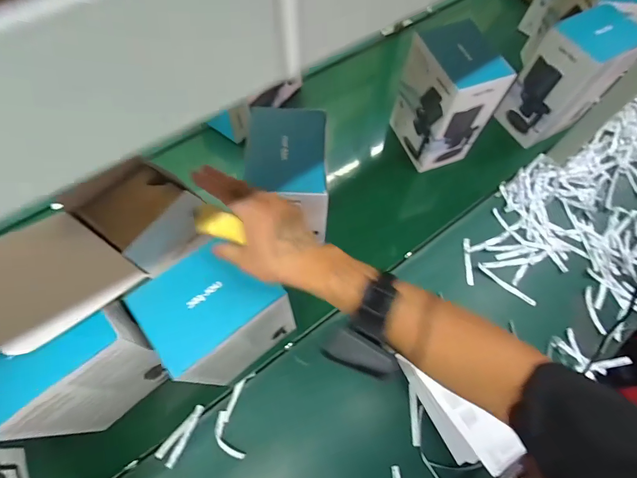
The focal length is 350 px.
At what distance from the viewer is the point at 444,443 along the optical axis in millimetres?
558

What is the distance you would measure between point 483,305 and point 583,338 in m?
0.173

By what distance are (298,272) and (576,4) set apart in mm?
809

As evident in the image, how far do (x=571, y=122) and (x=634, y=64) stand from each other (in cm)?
14.3

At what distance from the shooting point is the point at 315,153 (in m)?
0.492

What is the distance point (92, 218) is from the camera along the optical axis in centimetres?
45.9

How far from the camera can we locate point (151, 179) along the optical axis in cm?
48.8

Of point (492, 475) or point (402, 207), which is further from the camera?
point (402, 207)

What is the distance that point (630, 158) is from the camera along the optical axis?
2.454 feet

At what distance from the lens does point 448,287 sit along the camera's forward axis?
2.171 feet

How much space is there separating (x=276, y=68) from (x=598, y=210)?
0.840m

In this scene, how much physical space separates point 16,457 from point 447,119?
76.0 centimetres

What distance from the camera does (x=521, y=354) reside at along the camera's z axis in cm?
30.3

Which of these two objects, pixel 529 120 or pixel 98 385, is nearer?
pixel 98 385

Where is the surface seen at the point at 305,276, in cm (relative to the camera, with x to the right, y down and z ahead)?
(-1.2, 3.5, 33.0)

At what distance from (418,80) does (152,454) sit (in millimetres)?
762

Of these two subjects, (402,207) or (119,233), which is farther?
(402,207)

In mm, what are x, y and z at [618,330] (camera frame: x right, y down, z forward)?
(534, 162, 620)

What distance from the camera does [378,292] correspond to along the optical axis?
1.069ft

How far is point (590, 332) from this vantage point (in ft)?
2.056

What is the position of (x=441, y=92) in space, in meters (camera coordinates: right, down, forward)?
(0.208, -0.248, 0.583)

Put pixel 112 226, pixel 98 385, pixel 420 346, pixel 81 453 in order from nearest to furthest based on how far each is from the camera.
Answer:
pixel 420 346, pixel 98 385, pixel 112 226, pixel 81 453

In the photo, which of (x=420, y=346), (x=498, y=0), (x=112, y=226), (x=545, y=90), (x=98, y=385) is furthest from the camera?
(x=498, y=0)
